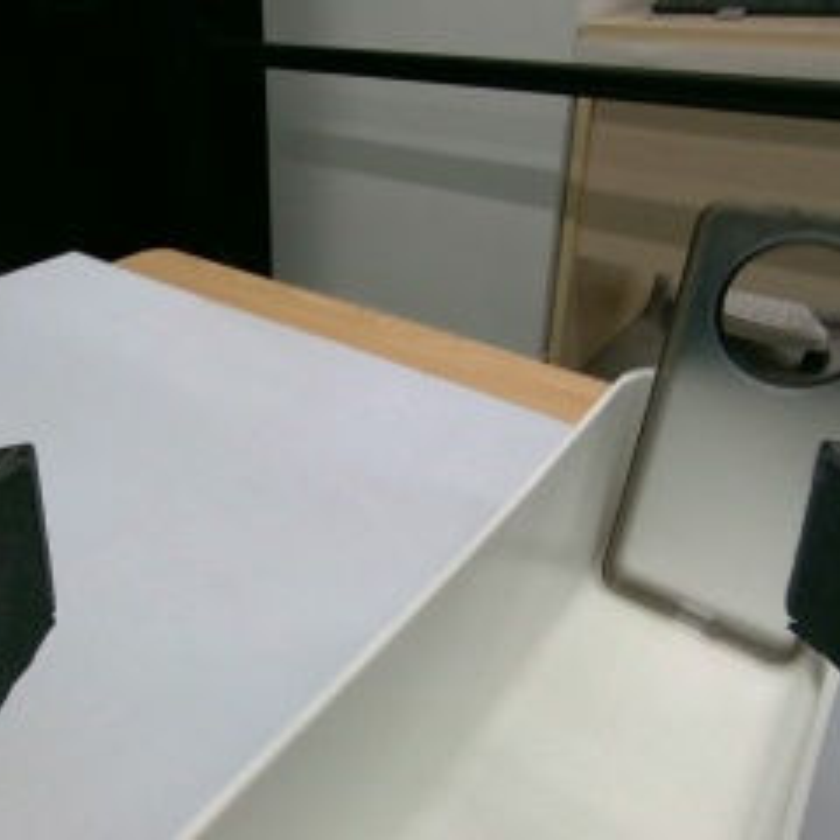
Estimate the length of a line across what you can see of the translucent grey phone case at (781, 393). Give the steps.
True size ≈ 16.3 cm
Edges: (709, 627), (835, 219)
Size in pixels = √((835 - 709)² + (627 - 219)²) = 427 px
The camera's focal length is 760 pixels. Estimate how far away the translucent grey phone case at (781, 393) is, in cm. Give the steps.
Depth = focal length × true size / size in pixels = 760 × 16.3 / 427 = 29.0 cm
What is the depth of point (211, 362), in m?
0.529
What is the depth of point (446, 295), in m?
1.727
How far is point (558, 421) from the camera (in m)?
0.450
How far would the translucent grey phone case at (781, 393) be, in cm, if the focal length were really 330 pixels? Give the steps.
Depth = focal length × true size / size in pixels = 330 × 16.3 / 427 = 12.6 cm
